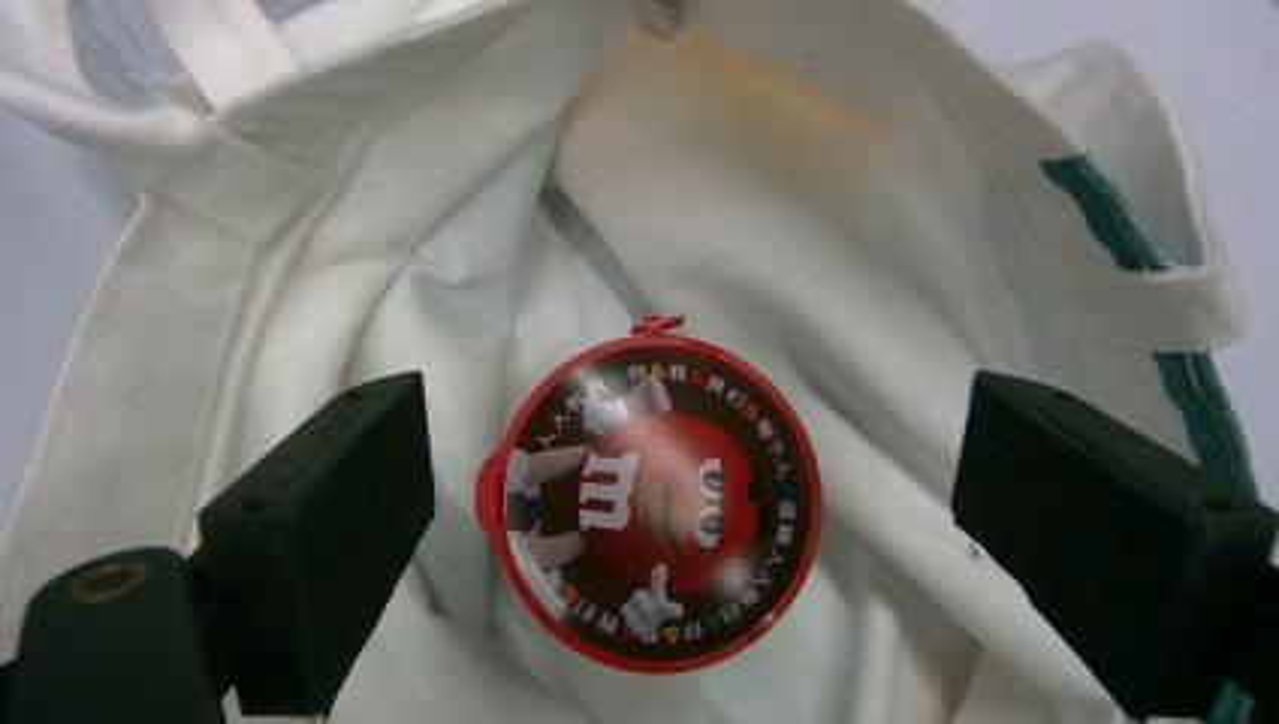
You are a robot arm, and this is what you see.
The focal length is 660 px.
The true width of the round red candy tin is 0.063 meters.
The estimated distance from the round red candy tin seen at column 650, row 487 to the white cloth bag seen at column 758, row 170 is 0.092 meters.
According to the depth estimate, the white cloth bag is 0.171 meters from the camera.
